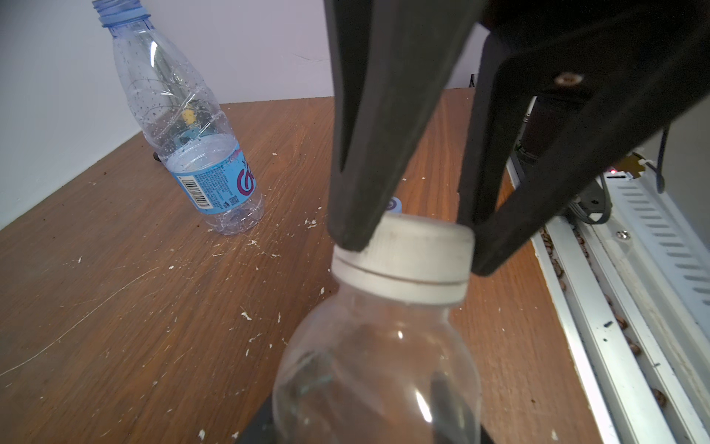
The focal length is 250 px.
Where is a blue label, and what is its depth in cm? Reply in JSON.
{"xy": [218, 187], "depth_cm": 24.8}
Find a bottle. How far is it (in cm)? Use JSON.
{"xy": [173, 105], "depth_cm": 20.1}
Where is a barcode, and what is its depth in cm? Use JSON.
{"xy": [188, 181], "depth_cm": 23.6}
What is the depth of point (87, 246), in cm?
31.5
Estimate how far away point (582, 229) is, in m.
0.248
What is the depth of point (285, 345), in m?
0.203
